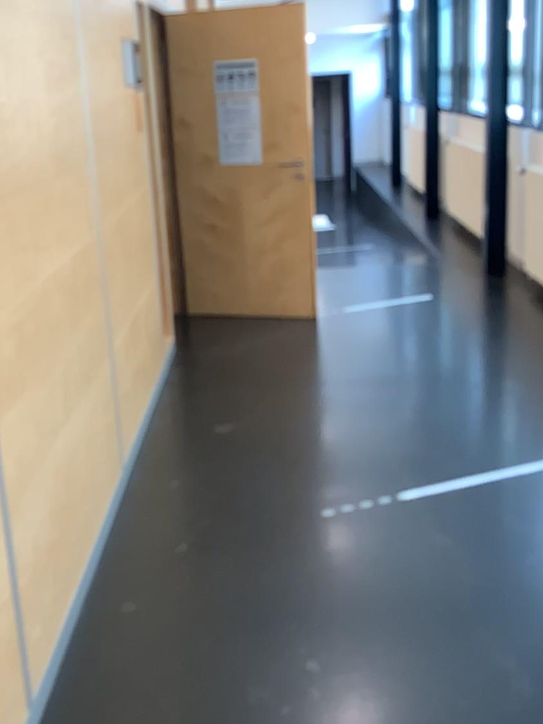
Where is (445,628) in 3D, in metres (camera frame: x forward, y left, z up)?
(2.93, -0.50, -0.77)

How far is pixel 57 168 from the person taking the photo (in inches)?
123

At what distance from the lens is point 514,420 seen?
179 inches

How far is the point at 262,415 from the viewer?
4.76 metres

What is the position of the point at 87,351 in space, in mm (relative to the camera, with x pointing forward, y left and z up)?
(3470, 636, 33)

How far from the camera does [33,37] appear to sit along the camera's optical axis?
2.90m

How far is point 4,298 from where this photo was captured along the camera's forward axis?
2486mm

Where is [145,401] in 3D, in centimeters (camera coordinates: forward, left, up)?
(468, 59, -18)

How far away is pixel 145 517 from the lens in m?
3.77

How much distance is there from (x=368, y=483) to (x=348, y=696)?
55.0 inches

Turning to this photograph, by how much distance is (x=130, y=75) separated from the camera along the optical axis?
488 centimetres

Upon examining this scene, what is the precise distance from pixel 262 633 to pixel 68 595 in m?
0.60

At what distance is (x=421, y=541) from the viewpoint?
11.4 feet

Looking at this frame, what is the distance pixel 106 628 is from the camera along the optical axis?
3017mm
